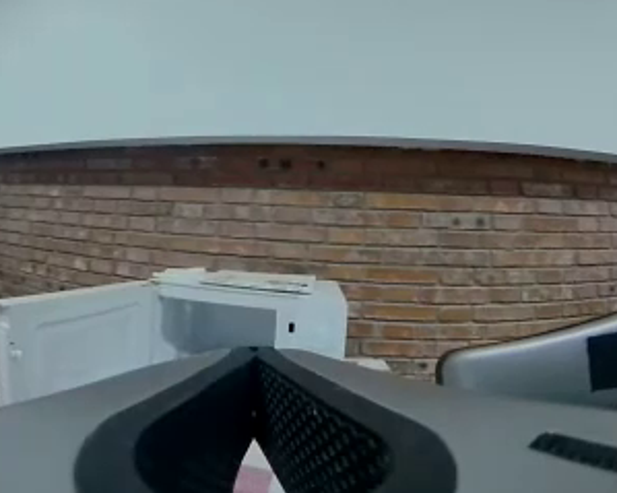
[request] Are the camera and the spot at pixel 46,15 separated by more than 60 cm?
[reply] Yes.
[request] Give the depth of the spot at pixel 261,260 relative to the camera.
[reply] Close to 102.3 cm.
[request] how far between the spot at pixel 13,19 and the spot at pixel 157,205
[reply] Close to 136.0 cm.
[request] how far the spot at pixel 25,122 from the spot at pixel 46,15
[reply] About 56.6 cm, straight-line.
